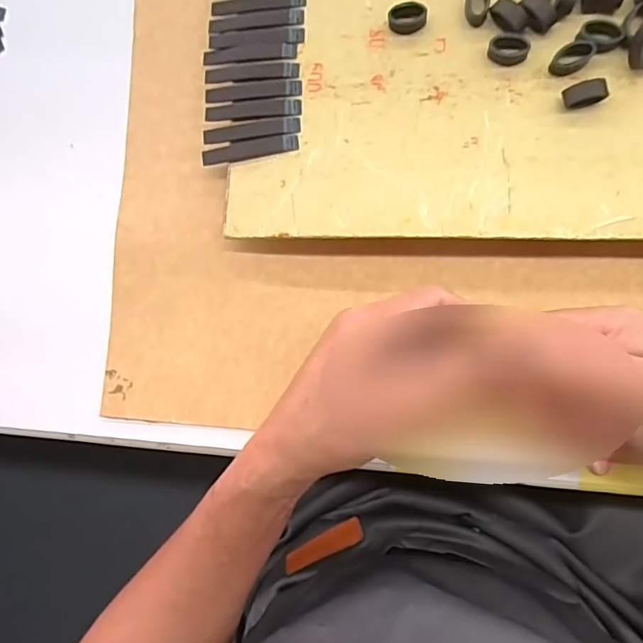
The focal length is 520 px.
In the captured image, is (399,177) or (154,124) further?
(154,124)

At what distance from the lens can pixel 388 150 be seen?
29.8 centimetres

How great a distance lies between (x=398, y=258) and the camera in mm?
317

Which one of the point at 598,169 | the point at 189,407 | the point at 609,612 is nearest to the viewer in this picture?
the point at 598,169

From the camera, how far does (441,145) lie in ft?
0.96

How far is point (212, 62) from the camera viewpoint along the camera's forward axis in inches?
12.68

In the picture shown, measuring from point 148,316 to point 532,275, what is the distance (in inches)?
9.39

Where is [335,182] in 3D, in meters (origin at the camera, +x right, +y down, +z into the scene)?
(0.008, -0.081, 0.301)

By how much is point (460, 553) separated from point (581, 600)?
0.306 ft

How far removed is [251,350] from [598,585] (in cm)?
32.0

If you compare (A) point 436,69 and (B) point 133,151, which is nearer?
(A) point 436,69

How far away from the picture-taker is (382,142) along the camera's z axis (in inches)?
11.79

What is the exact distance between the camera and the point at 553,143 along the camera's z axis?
285 mm

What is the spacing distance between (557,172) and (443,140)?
6.4 centimetres

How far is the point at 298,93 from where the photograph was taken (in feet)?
1.01

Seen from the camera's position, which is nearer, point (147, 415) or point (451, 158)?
point (451, 158)

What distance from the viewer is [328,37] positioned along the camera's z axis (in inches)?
12.19

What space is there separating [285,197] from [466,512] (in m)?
0.29

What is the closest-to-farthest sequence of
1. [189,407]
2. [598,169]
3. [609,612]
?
[598,169] < [189,407] < [609,612]

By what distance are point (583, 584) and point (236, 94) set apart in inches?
16.77

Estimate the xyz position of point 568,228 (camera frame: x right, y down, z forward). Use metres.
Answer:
(0.133, -0.050, 0.277)

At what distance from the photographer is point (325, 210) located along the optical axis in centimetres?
29.8

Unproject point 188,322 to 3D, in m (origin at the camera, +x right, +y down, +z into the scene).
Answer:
(-0.086, 0.001, 0.333)
